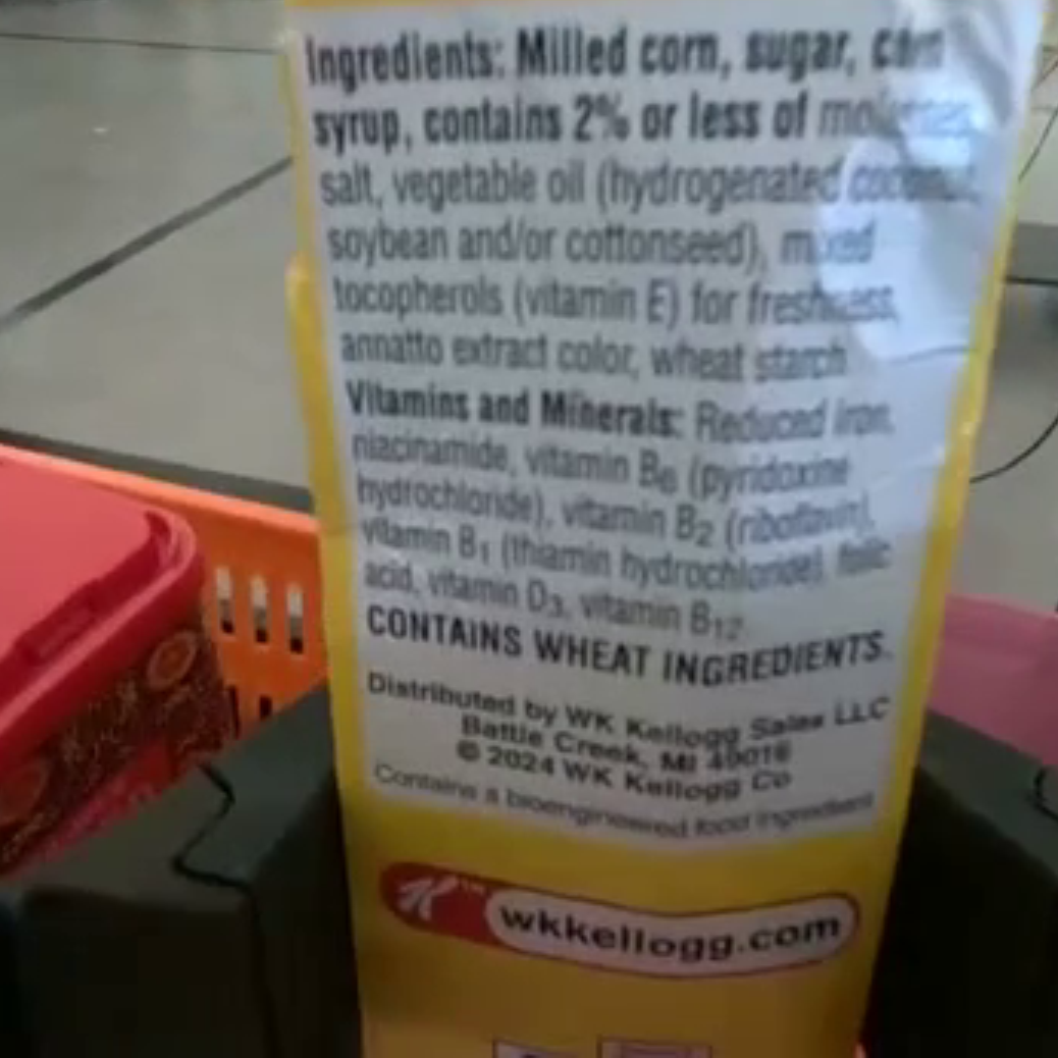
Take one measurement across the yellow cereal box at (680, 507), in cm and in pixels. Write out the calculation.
Physical size ≈ 4.1 cm
Endpoints: (316, 507), (961, 507)
Apparent size = 961 - 316 = 645 px
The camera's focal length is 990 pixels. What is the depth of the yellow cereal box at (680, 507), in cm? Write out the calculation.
Depth = focal length × physical size / apparent size = 990 × 4.1 / 645 = 6.3 cm
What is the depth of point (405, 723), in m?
0.069
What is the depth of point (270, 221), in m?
2.839
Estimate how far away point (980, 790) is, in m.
0.070
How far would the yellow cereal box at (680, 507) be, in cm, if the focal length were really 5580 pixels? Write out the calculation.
Depth = focal length × physical size / apparent size = 5580 × 4.1 / 645 = 35.5 cm
